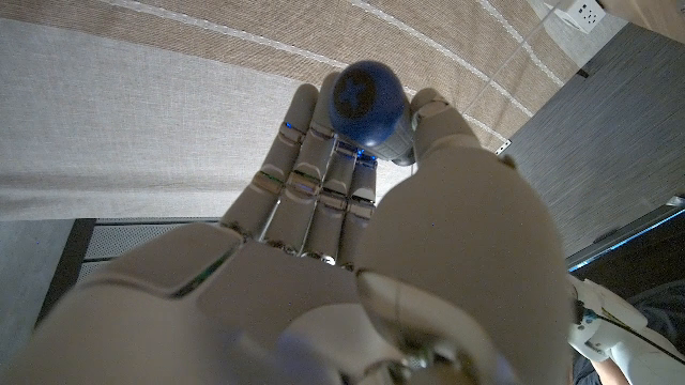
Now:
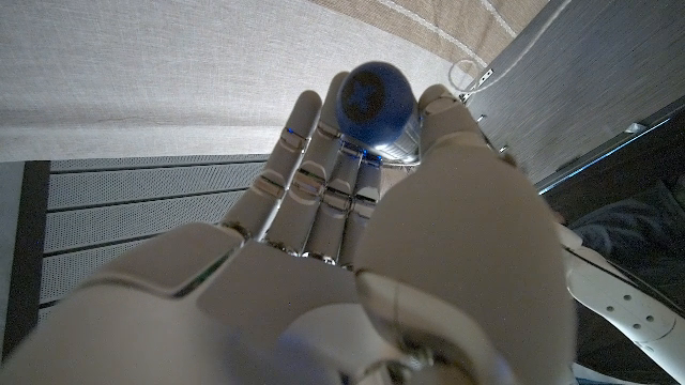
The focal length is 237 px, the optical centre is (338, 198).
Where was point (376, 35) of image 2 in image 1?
hidden
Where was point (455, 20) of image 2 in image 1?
[472, 103]
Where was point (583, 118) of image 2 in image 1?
[615, 189]
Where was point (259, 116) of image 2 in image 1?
hidden
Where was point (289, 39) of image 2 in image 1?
hidden
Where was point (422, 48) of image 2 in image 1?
hidden
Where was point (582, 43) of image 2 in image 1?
[600, 118]
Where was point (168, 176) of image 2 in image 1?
hidden
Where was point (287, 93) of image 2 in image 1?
hidden
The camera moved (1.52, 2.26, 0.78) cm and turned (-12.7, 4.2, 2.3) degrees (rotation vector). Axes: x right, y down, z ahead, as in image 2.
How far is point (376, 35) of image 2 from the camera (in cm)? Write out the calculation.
In image 1: hidden, so can't triangulate
Depth by eye ≈ 60.3 cm
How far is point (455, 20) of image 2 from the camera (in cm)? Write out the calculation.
In image 1: (472, 103)
Lens distortion: small, but non-square pixels can throw off triangulation
Depth by eye ≈ 65.9 cm
